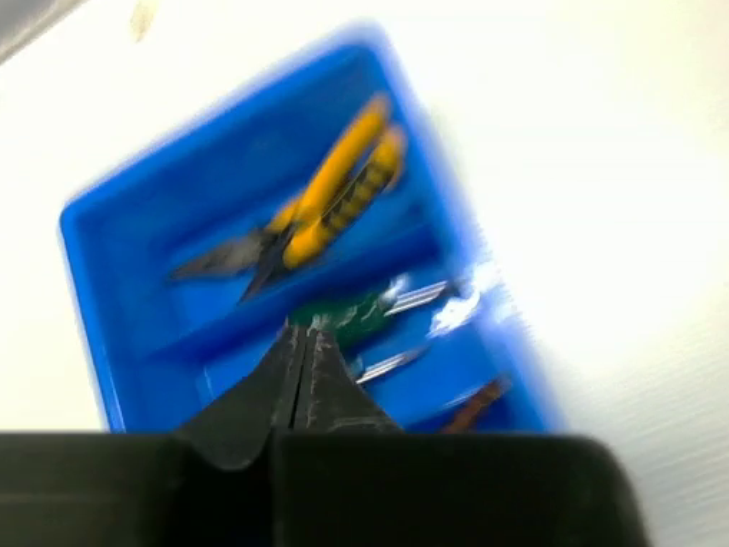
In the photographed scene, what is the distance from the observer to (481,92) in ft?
1.09

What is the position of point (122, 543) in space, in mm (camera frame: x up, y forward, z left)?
(-17, 35, 15)

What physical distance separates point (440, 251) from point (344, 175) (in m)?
0.07

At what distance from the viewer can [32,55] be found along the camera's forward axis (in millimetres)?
445

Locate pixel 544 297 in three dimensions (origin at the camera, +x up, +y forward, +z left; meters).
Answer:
(-0.013, 0.305, -0.096)

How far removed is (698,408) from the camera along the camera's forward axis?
0.911ft

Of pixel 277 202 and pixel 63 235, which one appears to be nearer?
pixel 63 235

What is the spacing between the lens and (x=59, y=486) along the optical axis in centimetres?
3.1

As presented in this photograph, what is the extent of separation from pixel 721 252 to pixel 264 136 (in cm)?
23.7

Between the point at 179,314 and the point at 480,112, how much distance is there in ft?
0.74

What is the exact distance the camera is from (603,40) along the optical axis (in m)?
0.32

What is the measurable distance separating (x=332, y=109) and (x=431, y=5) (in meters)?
0.11

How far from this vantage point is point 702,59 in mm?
302

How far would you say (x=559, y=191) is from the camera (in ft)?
1.02

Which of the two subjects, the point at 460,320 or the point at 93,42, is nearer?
the point at 460,320

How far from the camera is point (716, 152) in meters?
0.29

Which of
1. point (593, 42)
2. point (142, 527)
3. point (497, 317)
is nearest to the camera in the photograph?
point (142, 527)

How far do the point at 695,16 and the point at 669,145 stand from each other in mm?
71

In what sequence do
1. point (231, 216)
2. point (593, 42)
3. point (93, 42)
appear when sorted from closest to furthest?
point (593, 42) < point (231, 216) < point (93, 42)

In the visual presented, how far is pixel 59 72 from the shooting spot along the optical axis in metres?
0.43

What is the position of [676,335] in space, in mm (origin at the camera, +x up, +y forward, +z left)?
(-31, 285, -154)

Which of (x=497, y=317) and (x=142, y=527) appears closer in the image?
(x=142, y=527)

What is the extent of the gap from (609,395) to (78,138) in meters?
0.40
